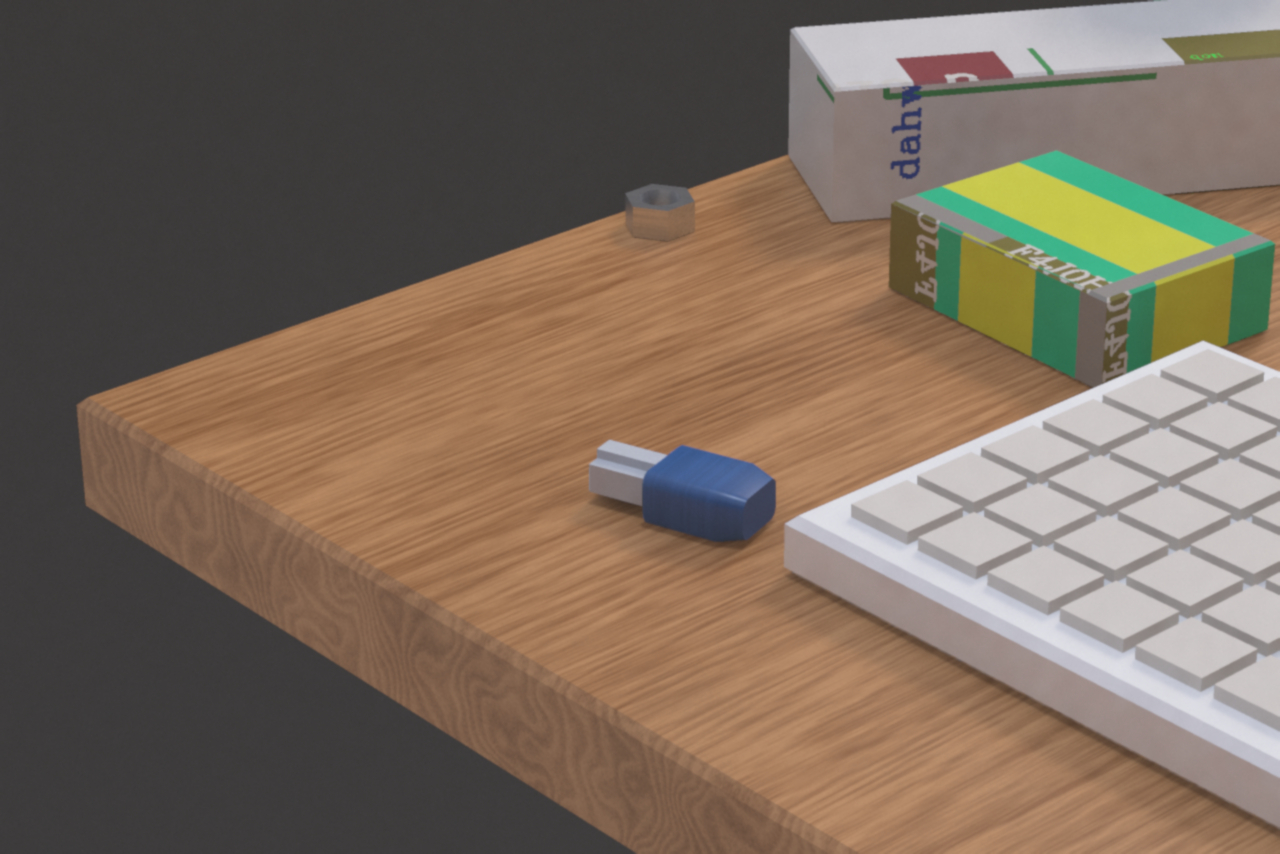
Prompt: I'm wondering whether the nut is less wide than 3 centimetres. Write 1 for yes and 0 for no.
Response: 1

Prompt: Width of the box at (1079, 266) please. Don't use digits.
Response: nine centimetres

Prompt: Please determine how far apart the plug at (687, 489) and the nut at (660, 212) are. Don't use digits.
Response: sixteen centimetres

